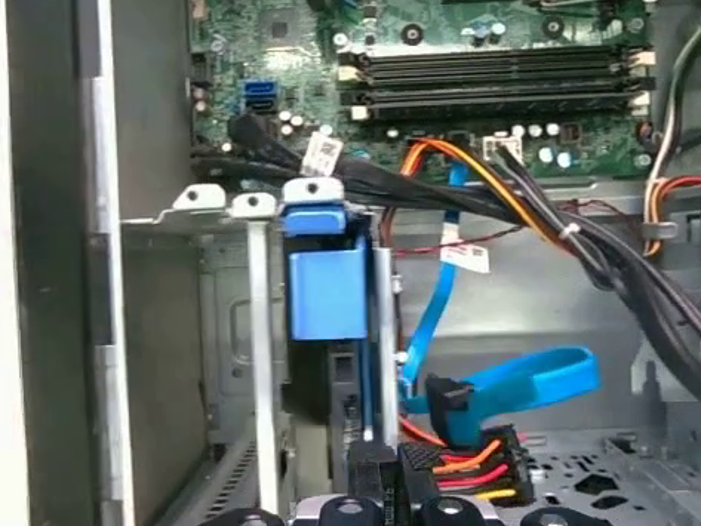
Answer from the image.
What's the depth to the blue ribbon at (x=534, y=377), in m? 0.193 meters.
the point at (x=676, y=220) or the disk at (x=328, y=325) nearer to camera The disk at (x=328, y=325).
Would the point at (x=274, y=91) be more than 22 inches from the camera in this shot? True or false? False.
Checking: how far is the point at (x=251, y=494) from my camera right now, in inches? 9.7 inches.
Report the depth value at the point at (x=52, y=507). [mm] 163 millimeters.
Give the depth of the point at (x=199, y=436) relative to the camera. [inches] 11.9 inches.
